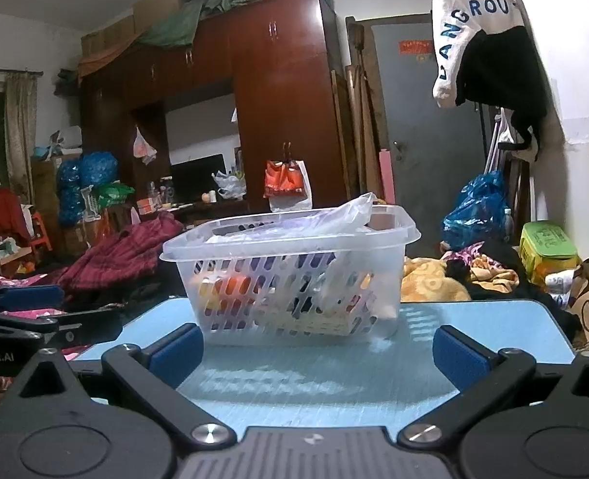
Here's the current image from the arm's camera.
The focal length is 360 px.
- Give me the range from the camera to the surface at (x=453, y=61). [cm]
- 108 centimeters
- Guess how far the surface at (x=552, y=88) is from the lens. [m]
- 0.98 meters
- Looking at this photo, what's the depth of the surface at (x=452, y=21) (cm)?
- 106 centimeters
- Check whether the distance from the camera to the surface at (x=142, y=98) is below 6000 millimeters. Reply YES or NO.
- YES
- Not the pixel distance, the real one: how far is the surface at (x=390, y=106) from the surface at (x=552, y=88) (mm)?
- 1651 millimeters
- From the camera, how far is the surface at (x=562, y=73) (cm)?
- 88 centimeters
